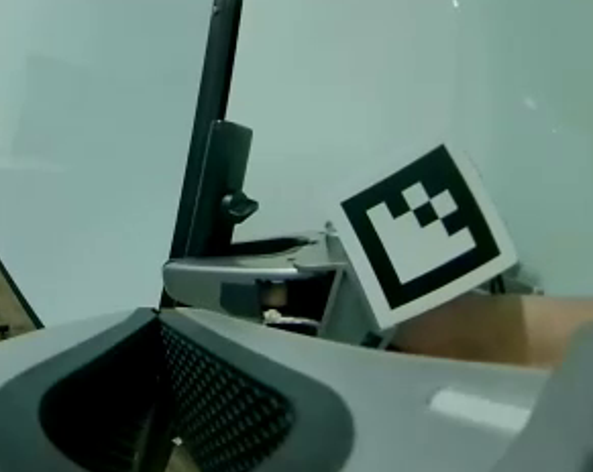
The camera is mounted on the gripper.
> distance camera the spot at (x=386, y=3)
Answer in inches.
30.5 inches
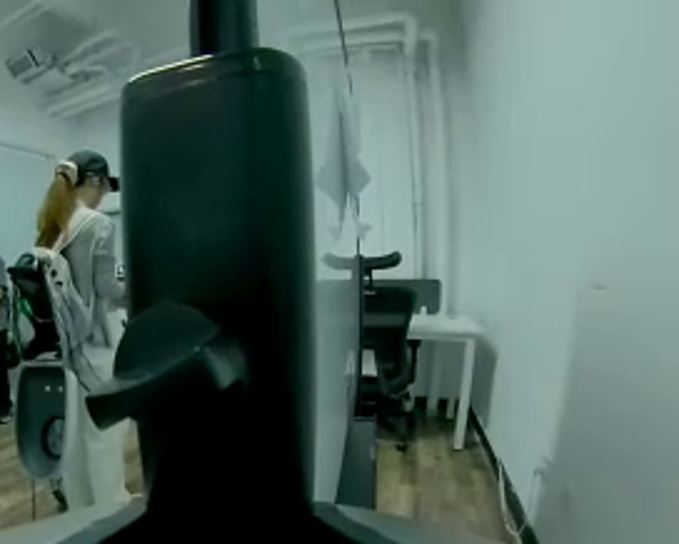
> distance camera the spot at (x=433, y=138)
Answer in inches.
118.1 inches
